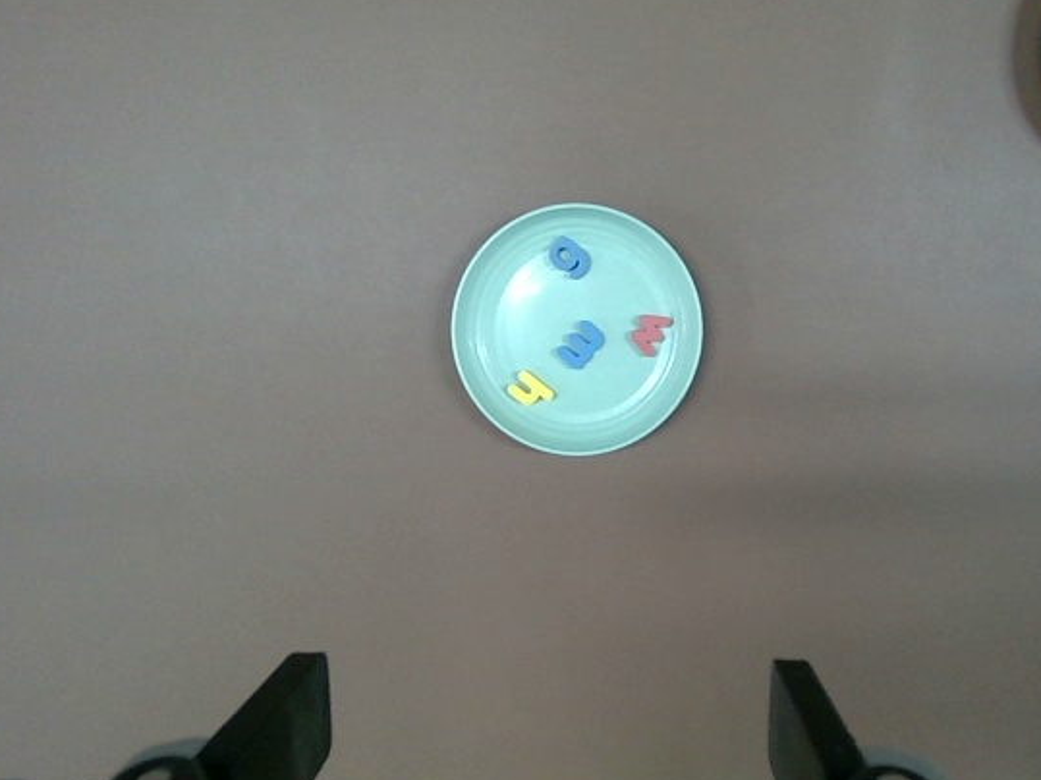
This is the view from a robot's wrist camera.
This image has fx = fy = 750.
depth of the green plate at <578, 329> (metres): 0.615
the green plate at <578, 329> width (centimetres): 19.9
